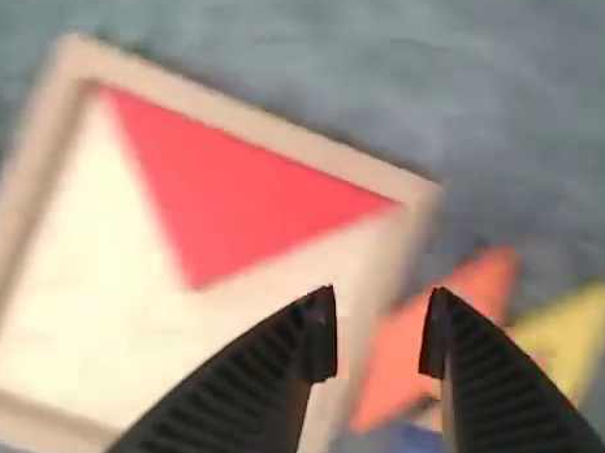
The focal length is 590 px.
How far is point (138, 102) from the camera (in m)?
0.175
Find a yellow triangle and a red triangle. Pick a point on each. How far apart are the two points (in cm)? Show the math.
Yellow triangle: pixel (567, 335), depth ≈ 18.8 cm
Red triangle: pixel (237, 205), depth ≈ 17.8 cm
Offset in the image plane ≈ 11.1 cm
Depth offset = 18.8 - 17.8 = 1.0 cm
Total distance = sqrt(offset in the image plane^2 + depth offset^2) = sqrt(11.1^2 + 1.0^2) = 11.1 cm
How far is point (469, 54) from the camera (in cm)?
18.9
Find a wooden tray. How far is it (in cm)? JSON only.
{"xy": [90, 306], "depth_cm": 18.6}
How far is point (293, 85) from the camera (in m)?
0.187
